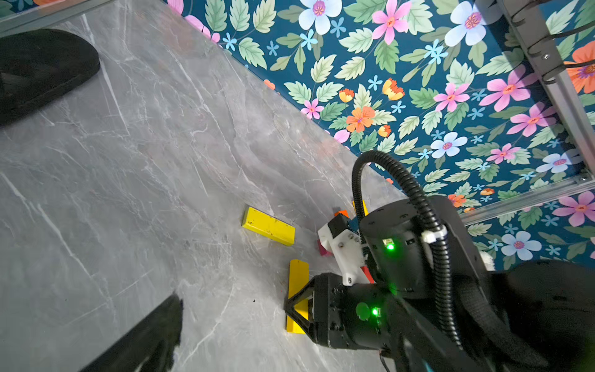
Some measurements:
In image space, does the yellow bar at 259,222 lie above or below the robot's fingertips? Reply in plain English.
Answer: The yellow bar at 259,222 appears above the robot's fingertips in the 2D image.
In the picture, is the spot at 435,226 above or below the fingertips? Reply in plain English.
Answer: In the picture, the spot at 435,226 is above the fingertips.
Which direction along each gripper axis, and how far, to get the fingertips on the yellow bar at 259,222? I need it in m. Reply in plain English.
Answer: Using the gripper's own axes, the move from the fingertips to the yellow bar at 259,222 is 0.044m left, 0.102m down and 0.199m forward.
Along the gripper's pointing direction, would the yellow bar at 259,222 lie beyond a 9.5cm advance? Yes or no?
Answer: Yes.
